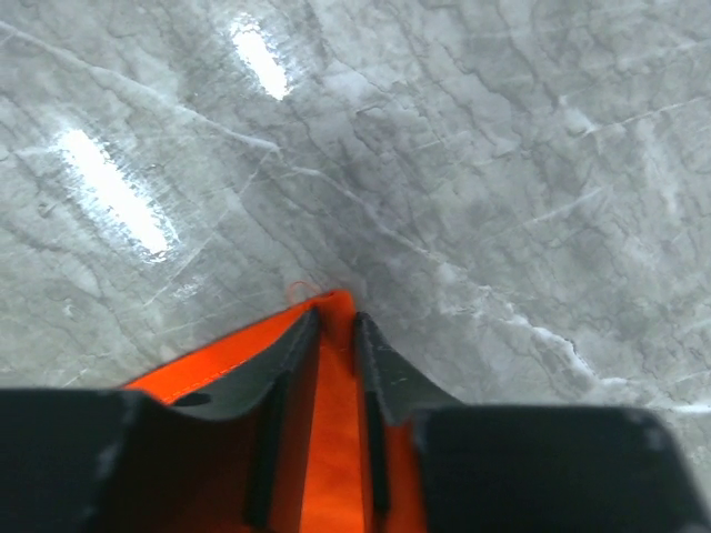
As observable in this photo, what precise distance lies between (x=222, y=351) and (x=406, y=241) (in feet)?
0.24

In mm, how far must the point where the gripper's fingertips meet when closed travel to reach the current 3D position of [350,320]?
6

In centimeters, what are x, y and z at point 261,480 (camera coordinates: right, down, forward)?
(-1.3, 3.0, 6.2)

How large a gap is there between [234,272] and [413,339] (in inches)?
2.69

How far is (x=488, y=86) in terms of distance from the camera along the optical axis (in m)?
0.14

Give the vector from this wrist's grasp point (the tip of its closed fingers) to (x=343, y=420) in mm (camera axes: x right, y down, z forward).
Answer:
(2, 40, 16)

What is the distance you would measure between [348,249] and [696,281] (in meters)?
0.14

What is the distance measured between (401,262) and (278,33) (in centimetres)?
8.1

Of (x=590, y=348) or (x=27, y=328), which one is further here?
(x=590, y=348)

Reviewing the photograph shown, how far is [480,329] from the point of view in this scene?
0.533 feet

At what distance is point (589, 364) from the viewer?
0.17 metres

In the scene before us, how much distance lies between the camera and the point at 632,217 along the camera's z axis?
156mm

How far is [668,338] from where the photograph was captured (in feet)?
0.57

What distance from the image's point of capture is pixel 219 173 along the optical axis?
135 millimetres

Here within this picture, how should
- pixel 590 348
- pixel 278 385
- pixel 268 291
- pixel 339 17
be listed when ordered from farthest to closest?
1. pixel 590 348
2. pixel 268 291
3. pixel 339 17
4. pixel 278 385

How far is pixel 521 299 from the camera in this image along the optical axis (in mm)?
161

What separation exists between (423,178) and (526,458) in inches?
4.74

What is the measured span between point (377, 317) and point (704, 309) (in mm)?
133

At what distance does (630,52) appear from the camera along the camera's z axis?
138 mm

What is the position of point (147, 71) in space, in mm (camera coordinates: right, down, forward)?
(-60, -57, 124)

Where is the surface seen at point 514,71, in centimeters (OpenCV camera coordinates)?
(5.1, -6.2, 13.6)

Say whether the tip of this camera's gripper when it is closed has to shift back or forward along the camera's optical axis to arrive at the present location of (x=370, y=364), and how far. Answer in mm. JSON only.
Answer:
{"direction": "back", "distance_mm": 52}

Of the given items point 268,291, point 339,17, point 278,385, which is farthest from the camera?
point 268,291

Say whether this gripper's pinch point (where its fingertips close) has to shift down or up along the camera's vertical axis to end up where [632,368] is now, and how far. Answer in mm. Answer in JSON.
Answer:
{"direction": "down", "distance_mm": 23}

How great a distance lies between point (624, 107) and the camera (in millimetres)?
143

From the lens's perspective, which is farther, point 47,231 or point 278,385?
point 47,231
